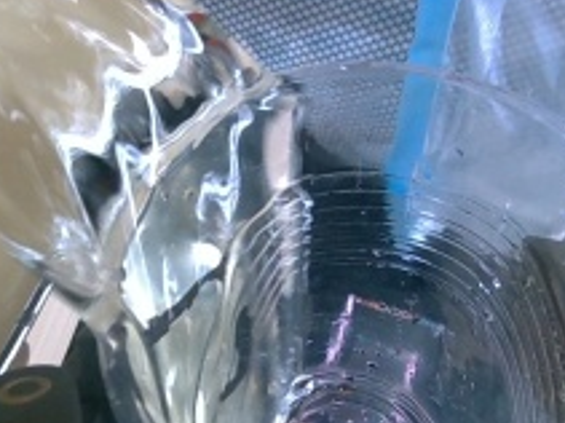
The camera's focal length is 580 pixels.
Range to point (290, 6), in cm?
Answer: 24.6 cm.
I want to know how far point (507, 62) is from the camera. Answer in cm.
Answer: 20.1 cm.
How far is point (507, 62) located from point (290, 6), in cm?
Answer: 9.4 cm.
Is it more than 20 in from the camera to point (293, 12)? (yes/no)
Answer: No.
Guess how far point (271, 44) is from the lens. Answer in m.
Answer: 0.259 m.
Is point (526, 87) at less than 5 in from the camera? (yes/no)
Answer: No.
